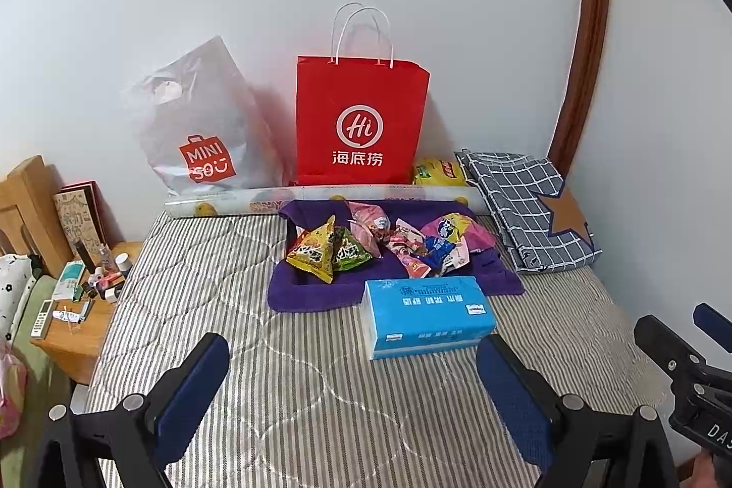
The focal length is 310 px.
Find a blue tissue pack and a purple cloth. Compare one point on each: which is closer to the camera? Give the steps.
Blue tissue pack: at (434, 314), depth: about 34.7 cm
Purple cloth: at (295, 291), depth: about 39.1 cm
Comparison: 34.7 < 39.1
Answer: blue tissue pack
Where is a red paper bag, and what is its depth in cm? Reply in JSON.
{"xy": [359, 109], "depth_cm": 50.7}
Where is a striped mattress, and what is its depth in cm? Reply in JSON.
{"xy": [317, 446], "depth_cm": 27.4}
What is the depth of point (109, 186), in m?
0.620
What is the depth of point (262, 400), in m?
0.306
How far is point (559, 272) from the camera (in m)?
0.512
